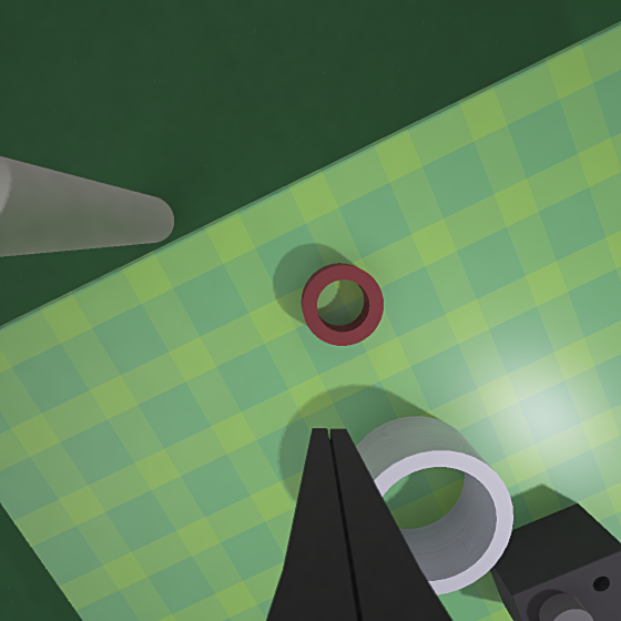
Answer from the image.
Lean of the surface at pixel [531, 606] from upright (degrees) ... 90
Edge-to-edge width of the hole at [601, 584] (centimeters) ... 1.1
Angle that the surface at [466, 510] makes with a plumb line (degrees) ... 0
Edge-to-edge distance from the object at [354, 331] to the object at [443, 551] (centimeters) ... 6.6
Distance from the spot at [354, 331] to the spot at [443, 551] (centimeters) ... 16.0
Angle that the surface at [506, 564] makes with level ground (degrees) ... 90
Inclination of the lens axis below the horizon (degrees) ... 79
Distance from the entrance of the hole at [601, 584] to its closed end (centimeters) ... 0.7
